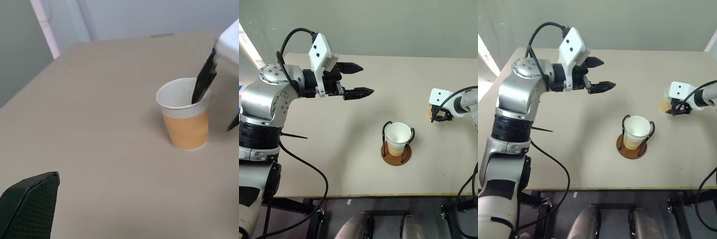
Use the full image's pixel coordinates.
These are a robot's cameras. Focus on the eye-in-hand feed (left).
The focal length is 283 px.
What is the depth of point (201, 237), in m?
0.300
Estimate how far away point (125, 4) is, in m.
0.844
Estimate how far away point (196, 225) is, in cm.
31.2
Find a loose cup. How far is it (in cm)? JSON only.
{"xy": [185, 113], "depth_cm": 35.4}
